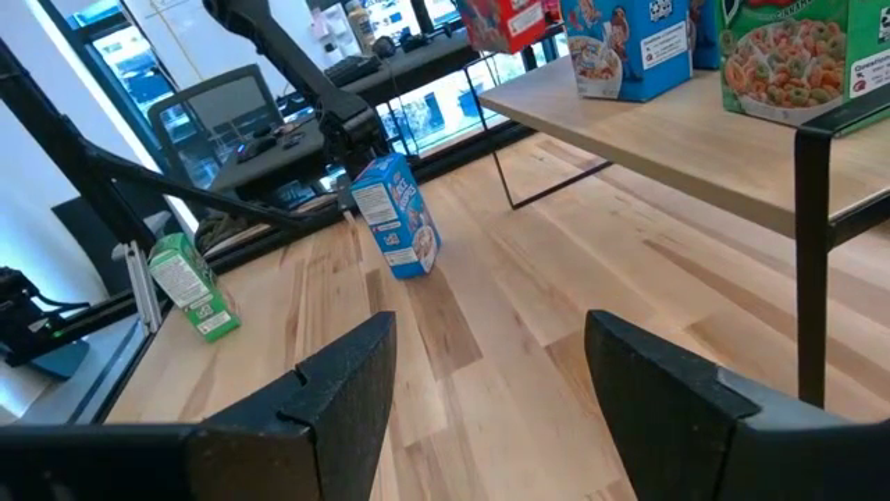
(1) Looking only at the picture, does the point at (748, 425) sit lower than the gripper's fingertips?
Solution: yes
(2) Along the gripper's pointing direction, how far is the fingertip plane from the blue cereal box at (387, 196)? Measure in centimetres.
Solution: 35.6 cm
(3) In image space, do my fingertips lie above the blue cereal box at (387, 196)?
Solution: no
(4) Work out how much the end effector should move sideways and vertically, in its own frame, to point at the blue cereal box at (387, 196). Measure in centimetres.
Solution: left: 8.0 cm, down: 5.5 cm
